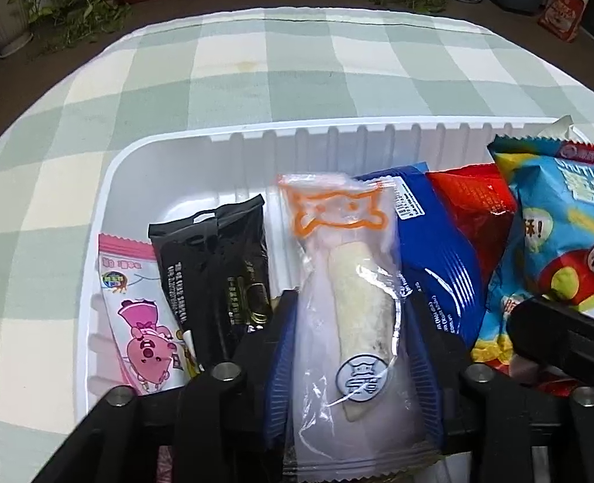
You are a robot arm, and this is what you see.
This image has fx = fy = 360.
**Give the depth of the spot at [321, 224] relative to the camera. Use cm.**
Somewhere near 13.7 cm.

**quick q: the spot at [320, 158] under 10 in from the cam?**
Yes

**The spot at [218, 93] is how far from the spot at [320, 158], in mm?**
Around 88 mm.

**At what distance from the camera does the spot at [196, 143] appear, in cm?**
The depth is 16.9 cm.

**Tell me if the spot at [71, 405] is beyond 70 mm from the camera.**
Yes

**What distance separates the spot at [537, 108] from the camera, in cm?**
About 22.4 cm.

